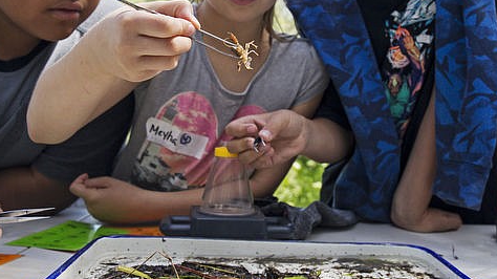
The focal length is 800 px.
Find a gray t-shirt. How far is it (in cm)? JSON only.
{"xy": [207, 113], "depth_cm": 98.3}
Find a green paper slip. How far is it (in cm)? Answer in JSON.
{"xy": [76, 235], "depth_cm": 82.5}
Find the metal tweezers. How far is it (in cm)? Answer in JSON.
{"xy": [198, 29], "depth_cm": 68.3}
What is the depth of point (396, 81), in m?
1.004
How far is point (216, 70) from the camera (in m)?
1.015
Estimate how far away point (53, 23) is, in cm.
87.8
